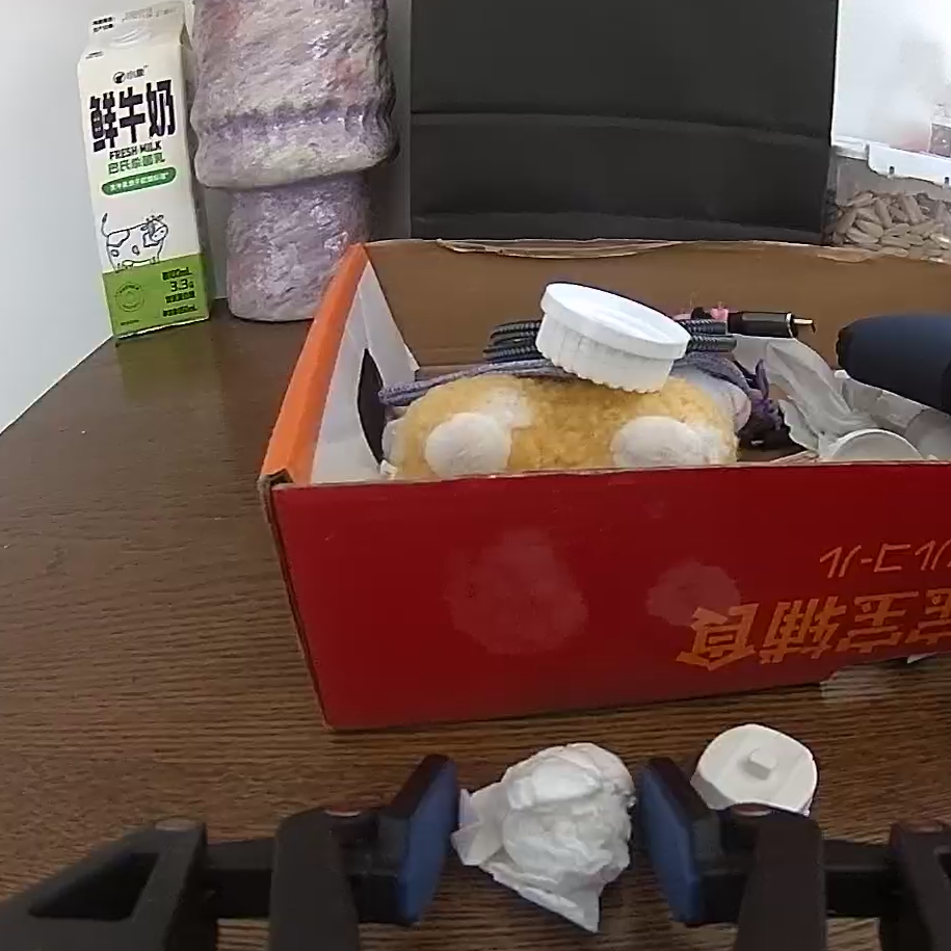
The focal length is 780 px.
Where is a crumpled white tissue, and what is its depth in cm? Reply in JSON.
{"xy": [558, 817], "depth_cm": 14.0}
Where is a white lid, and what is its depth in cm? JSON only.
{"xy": [610, 339], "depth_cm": 18.6}
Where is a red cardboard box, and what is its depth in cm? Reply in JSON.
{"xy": [766, 599], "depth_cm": 17.4}
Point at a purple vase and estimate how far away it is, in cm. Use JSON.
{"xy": [293, 131], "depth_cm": 37.5}
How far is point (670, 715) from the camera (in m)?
0.19
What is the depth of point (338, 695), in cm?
17.5
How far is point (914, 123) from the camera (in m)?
0.48
